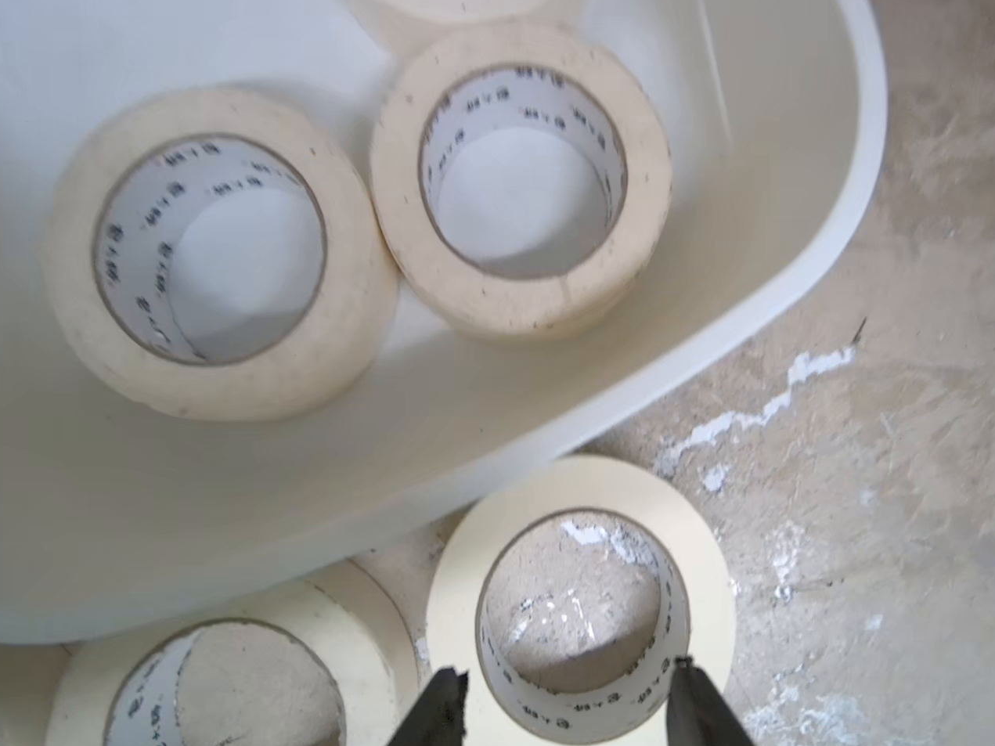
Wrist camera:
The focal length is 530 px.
**vertically in the picture, does the white storage box at (39, 513) go down or up to reach the art tape roll at (503, 75)?**
up

**Someone wants to drag the white storage box at (39, 513) to the art tape roll at (503, 75). Do they drag it right or left in the picture?**
right

